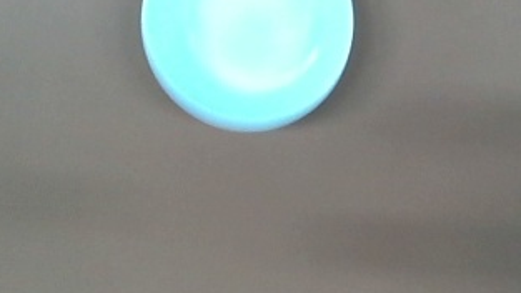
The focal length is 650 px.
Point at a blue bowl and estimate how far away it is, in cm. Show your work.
Location: (247, 5)
Edge pixels: (142, 20), (352, 20)
Span in the image = 352 - 142 = 210 px
True span: about 12.2 cm
Depth = focal length * true span / span in the image = 650 * 12.2 / 210 = 37.8 cm
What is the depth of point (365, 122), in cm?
41.7
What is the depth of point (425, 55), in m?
0.41
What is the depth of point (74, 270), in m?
0.44
